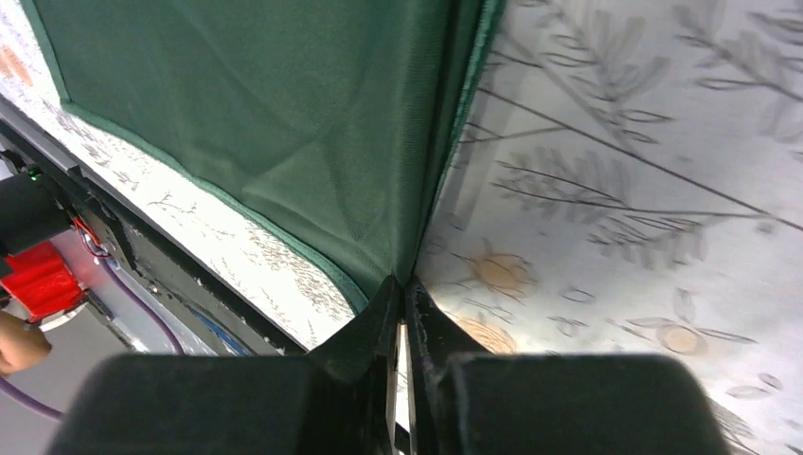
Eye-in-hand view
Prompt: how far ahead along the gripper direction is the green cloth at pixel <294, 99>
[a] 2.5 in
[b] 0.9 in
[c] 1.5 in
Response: [c] 1.5 in

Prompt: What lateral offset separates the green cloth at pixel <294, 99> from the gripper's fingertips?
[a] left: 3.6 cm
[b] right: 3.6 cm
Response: [a] left: 3.6 cm

